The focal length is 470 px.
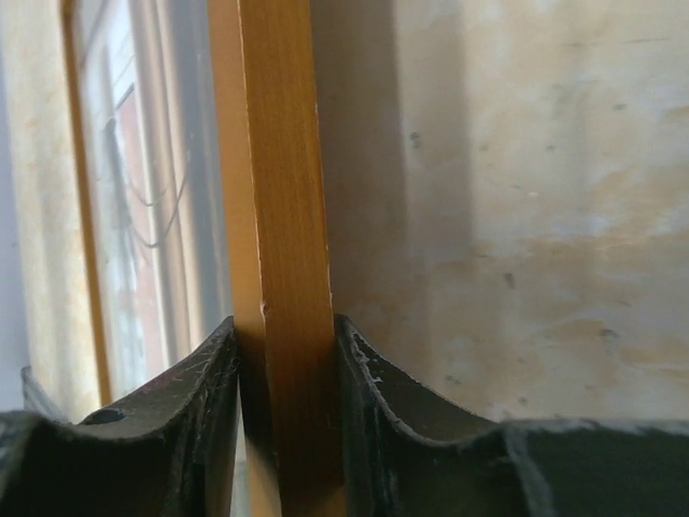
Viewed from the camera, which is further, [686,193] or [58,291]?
[58,291]

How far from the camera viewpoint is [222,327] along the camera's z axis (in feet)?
0.415

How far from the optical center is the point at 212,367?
9.9cm

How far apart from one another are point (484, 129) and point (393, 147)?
35 millimetres

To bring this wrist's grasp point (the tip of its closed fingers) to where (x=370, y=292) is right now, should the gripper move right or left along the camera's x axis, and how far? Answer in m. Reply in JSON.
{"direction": "right", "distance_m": 0.027}

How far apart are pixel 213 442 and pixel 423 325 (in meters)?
0.097

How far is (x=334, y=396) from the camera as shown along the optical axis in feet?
0.411

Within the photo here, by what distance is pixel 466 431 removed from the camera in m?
0.067

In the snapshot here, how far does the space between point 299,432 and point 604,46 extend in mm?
124

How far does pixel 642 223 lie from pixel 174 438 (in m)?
0.117

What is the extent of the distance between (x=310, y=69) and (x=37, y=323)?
0.685m

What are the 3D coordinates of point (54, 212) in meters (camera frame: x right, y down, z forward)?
(-0.334, -0.053, 0.505)

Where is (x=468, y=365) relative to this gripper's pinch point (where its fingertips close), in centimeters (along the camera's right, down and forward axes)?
(5.8, 1.4, 0.9)

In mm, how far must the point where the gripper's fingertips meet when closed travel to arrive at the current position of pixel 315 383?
29

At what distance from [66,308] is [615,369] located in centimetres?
54.7

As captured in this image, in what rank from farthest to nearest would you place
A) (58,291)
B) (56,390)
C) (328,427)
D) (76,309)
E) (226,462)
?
(56,390), (58,291), (76,309), (328,427), (226,462)

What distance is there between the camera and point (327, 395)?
12.5 centimetres

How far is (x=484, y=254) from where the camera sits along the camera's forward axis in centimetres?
15.0

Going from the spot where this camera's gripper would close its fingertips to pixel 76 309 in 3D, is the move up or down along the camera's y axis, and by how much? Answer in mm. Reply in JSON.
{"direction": "down", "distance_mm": 34}

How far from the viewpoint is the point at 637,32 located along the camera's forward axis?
0.117m

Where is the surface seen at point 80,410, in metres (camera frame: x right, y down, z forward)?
(-0.306, 0.177, 0.510)

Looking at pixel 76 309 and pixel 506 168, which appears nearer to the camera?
pixel 506 168

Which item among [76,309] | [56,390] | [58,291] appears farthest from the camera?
[56,390]

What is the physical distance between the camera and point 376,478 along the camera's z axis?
0.074 metres

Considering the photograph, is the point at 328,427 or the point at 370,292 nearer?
the point at 328,427

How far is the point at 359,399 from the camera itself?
94 millimetres

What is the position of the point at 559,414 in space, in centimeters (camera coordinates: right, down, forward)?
(6.1, 4.5, 13.8)
